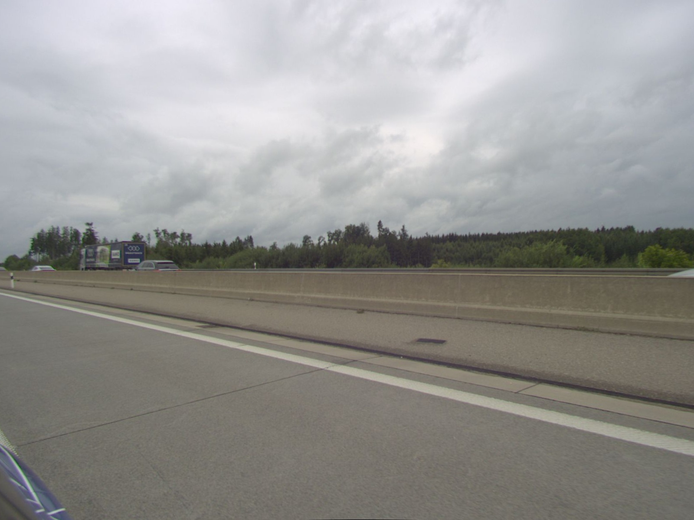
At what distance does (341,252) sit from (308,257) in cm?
615

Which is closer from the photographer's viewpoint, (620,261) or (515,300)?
(515,300)

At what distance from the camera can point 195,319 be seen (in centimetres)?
1200

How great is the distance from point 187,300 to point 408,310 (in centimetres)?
954

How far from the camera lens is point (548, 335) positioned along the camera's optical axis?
6996 millimetres

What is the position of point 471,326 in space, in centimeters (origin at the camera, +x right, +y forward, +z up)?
(234, 802, -121)

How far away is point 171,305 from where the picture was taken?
15046mm

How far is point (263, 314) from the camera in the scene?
11451 millimetres

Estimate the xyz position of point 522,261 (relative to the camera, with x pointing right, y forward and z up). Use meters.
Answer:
(20.35, 49.14, -0.15)

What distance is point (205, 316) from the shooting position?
1234cm

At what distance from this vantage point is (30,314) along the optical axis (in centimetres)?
1448

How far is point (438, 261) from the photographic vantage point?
1509 inches

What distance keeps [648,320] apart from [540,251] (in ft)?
145

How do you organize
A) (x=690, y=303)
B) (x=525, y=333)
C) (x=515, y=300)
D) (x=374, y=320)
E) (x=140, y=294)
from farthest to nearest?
(x=140, y=294)
(x=374, y=320)
(x=515, y=300)
(x=525, y=333)
(x=690, y=303)

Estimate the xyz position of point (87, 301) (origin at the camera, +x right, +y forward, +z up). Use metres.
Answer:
(-11.33, 19.42, -1.76)

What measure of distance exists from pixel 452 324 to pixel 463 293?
689 mm

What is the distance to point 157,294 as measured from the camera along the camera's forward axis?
1867cm

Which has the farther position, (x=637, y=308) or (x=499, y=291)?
(x=499, y=291)

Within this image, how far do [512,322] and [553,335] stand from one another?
93 centimetres

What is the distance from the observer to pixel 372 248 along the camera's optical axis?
2592 inches

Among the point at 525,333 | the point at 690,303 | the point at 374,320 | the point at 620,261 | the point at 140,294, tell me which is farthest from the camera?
the point at 620,261

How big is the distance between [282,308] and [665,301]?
8697 mm

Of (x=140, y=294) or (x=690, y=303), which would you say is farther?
(x=140, y=294)
